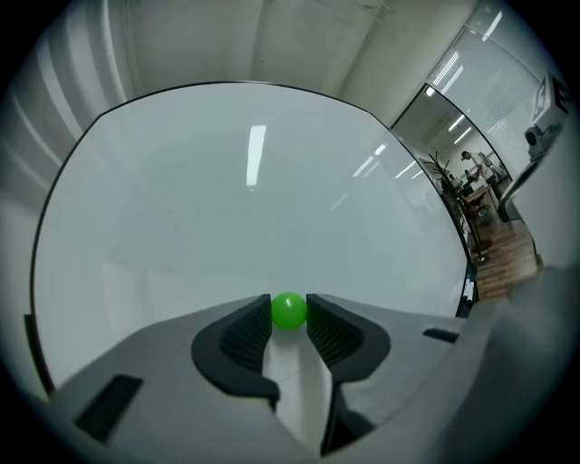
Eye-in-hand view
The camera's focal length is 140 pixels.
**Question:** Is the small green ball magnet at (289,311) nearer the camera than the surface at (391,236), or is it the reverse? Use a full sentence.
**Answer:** Of the small green ball magnet at (289,311) and the surface at (391,236), the one in front from the camera's view is the small green ball magnet at (289,311).

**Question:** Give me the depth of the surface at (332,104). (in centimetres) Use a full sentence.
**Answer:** The surface at (332,104) lies at roughly 39.4 centimetres from the camera.

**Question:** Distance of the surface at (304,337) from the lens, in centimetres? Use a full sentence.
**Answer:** The estimated depth of the surface at (304,337) from the camera is 11.0 centimetres.

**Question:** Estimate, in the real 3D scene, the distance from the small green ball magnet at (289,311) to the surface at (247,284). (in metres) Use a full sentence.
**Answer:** Going straight from the small green ball magnet at (289,311) to the surface at (247,284) covers 0.046 metres.

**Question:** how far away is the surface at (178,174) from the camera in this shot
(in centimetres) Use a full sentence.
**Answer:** The surface at (178,174) lies at roughly 14.2 centimetres from the camera.

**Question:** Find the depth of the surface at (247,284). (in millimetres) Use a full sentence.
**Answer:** Along the camera's viewing axis, the surface at (247,284) is 119 millimetres out.

